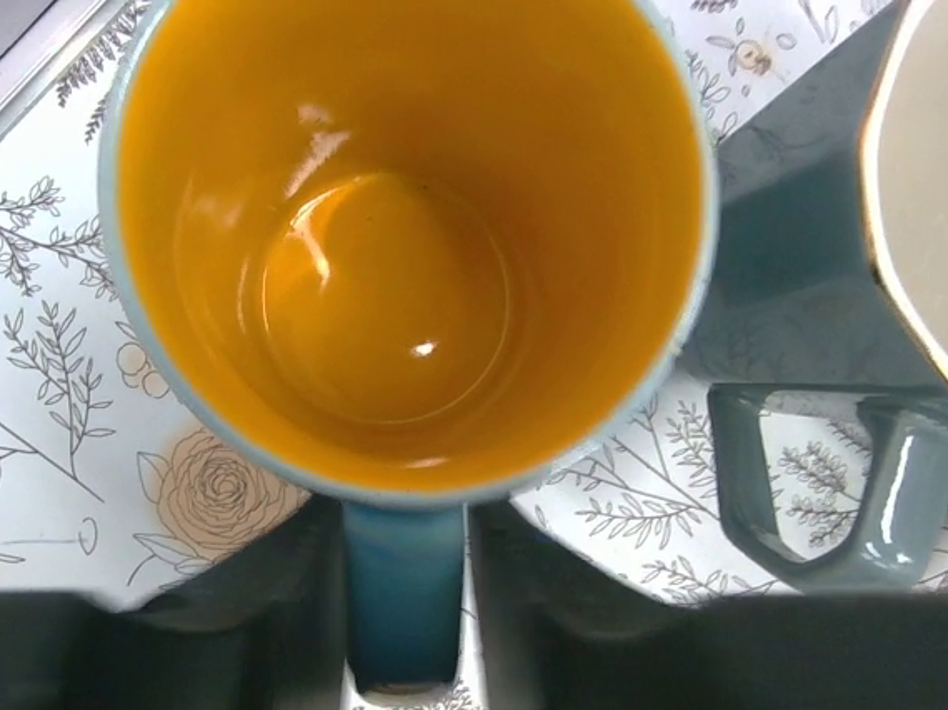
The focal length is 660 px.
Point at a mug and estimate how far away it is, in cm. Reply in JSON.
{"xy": [410, 242], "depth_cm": 15.2}
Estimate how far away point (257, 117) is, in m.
0.115
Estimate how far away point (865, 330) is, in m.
0.105
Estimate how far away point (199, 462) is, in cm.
19.7
